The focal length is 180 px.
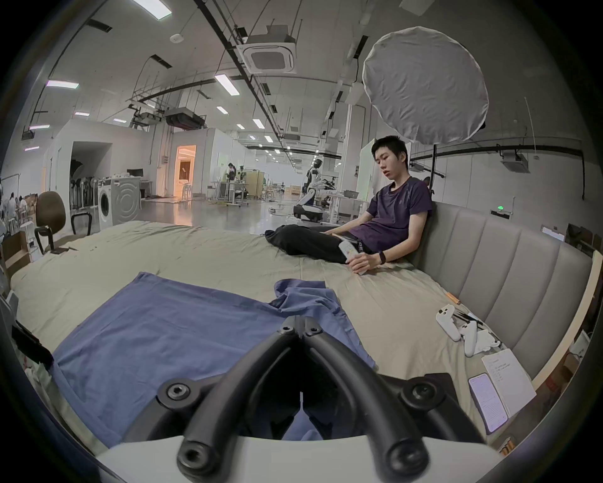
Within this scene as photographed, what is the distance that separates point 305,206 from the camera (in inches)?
165.86

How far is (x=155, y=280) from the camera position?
42.5 cm

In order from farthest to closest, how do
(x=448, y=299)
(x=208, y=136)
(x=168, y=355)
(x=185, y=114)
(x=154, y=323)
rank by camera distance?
1. (x=208, y=136)
2. (x=185, y=114)
3. (x=448, y=299)
4. (x=154, y=323)
5. (x=168, y=355)

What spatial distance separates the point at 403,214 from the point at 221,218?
3.754 meters

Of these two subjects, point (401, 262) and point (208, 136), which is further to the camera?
point (208, 136)

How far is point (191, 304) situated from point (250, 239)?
0.593 meters

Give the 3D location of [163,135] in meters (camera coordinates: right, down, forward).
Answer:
(-5.347, -4.125, 4.718)

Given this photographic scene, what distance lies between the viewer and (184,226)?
100.4cm

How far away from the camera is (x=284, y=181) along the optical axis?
6.363 metres

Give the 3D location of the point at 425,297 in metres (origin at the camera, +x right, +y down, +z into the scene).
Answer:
(0.451, 0.205, 0.530)

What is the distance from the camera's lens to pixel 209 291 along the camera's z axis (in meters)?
0.445

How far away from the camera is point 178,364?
0.217 metres

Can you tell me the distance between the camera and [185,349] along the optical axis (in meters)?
0.253

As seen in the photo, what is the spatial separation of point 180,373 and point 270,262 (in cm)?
52.5

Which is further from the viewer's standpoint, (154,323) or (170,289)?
(170,289)

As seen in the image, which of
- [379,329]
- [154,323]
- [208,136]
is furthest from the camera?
[208,136]

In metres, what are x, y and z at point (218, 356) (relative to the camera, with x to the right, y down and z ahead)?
(-0.155, 0.212, 0.263)

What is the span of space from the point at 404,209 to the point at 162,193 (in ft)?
26.096

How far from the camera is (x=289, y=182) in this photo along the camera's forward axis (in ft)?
20.933

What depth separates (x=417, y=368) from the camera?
26.3 centimetres

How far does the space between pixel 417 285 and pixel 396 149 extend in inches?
27.24

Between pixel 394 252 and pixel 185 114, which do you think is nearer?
pixel 394 252

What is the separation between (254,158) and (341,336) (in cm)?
698.9
